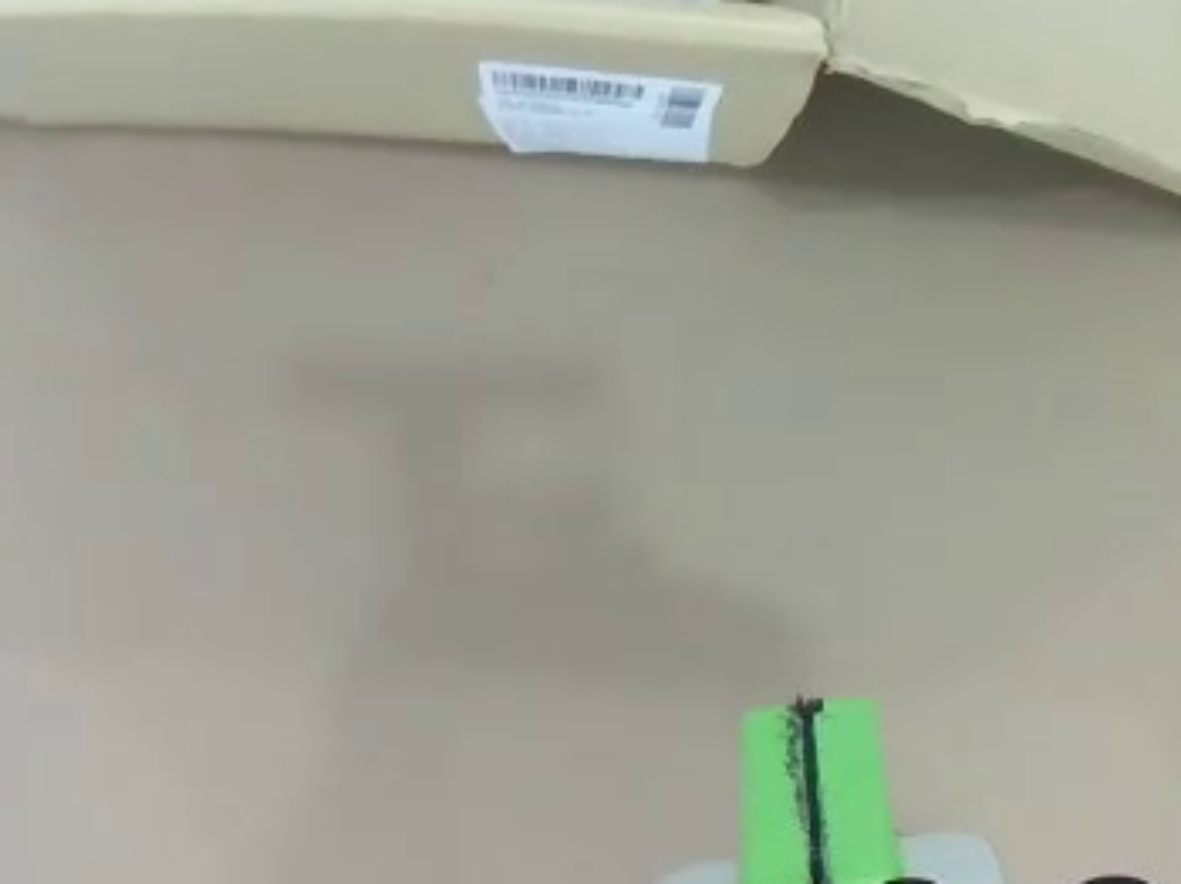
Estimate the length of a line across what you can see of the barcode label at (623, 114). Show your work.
Real size: about 5.1 cm
Edges: (481, 105), (710, 121)
Apparent size = sqrt((710 - 481)^2 + (121 - 105)^2) = 230 px
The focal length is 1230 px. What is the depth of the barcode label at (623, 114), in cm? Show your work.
Distance = focal length * real size / apparent size = 1230 * 5.1 / 230 = 27.3 cm
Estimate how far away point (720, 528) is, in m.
0.337
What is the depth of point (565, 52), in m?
0.227
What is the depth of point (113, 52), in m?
0.234
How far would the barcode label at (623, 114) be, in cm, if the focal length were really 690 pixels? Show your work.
Distance = focal length * real size / apparent size = 690 * 5.1 / 230 = 15.3 cm
